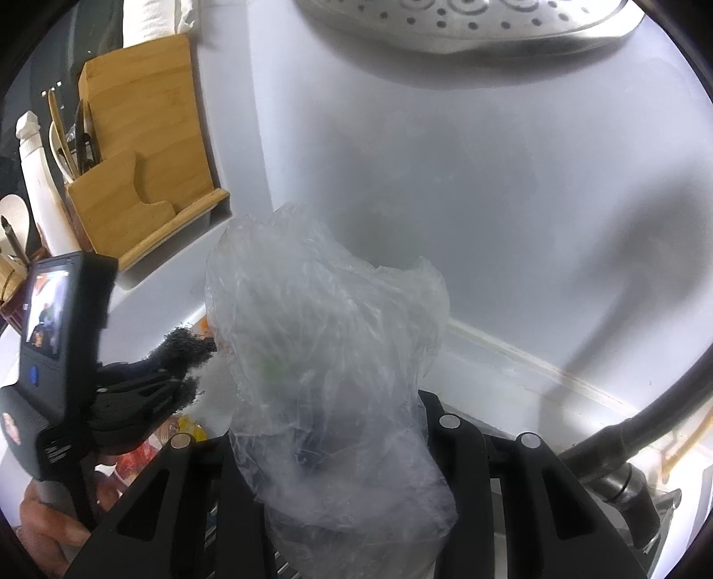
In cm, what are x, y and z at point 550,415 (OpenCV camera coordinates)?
(21.9, 12.8, 23.3)

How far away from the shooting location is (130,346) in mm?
235

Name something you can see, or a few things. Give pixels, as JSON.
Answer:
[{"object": "crumpled clear plastic bag", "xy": [329, 356]}]

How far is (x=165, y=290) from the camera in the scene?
26.0cm

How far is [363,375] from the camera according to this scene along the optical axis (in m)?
0.078

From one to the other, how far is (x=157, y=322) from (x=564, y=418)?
1.588ft

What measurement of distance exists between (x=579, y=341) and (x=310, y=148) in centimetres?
34.2

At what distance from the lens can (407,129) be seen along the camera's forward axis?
0.190m

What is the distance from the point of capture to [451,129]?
0.558ft

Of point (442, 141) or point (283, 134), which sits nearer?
point (442, 141)

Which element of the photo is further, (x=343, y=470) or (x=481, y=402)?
(x=481, y=402)

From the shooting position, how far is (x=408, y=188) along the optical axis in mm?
228

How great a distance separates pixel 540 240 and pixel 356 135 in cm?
18.5

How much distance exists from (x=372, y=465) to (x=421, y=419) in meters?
0.024

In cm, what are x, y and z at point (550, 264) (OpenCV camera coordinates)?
(16.3, -3.1, 18.6)

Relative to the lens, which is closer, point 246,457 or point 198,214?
point 246,457

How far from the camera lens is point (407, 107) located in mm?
176

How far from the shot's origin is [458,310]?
28.0 centimetres
